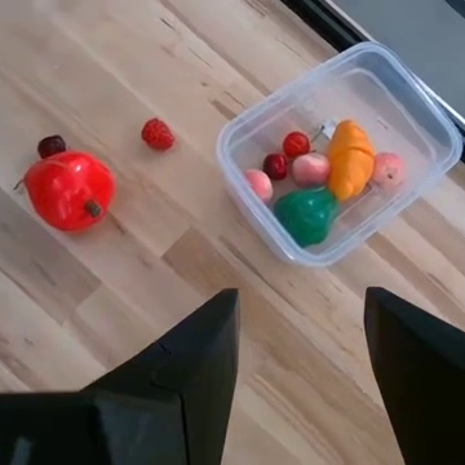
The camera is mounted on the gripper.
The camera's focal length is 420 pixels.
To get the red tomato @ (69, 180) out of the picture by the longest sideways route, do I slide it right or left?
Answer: right
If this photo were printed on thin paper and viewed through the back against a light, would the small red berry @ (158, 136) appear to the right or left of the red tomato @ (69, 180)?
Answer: left
